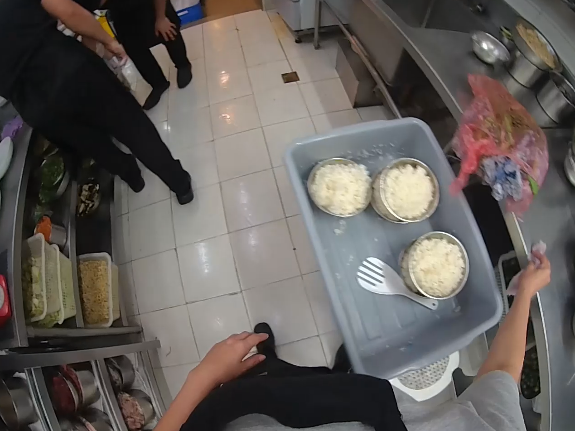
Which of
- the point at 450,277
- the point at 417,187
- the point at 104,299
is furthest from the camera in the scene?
the point at 104,299

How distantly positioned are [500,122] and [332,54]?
1554 millimetres

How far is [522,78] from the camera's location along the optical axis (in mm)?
665

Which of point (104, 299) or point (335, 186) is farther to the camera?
point (104, 299)

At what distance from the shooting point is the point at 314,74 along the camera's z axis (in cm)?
171.3

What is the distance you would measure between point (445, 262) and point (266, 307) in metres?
0.873

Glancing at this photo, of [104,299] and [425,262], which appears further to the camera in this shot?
[104,299]

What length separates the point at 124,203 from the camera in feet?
4.689

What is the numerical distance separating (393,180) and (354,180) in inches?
4.11

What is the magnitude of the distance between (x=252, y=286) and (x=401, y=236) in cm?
77.7

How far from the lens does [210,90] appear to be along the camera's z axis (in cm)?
169.0

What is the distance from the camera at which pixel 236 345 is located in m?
0.413

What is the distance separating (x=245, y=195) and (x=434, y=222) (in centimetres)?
94.7

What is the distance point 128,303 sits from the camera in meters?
1.209

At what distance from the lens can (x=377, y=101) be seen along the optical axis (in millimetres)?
1493

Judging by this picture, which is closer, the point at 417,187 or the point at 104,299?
the point at 417,187

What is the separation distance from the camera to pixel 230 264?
1.321 m

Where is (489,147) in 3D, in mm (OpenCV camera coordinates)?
(441, -162, 485)

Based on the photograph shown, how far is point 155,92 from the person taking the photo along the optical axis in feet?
5.354

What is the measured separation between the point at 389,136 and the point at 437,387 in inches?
33.42

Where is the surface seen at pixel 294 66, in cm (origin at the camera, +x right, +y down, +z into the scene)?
(3.0, -104.2, 174.5)

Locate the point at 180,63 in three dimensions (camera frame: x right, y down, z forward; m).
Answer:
(-0.771, -1.093, 1.669)

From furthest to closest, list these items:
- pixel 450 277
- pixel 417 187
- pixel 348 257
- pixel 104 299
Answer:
pixel 104 299, pixel 348 257, pixel 417 187, pixel 450 277
